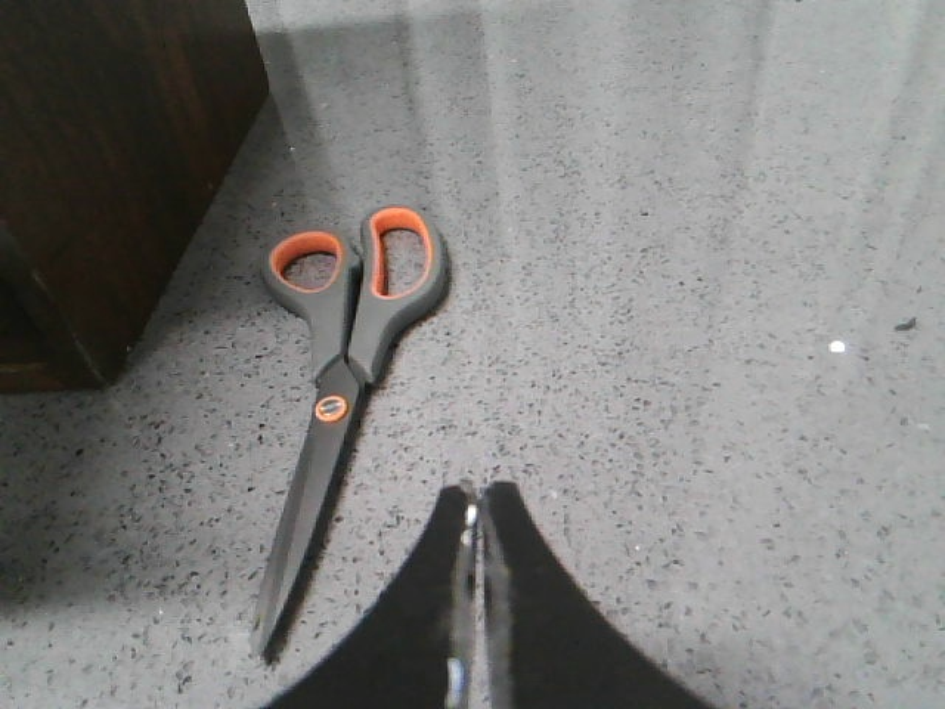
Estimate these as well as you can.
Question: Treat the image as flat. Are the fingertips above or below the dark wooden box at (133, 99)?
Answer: below

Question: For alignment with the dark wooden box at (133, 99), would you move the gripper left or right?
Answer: left

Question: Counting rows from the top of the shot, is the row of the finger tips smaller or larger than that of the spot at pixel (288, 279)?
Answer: larger

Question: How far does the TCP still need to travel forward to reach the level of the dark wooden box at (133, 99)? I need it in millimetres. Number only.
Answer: 211

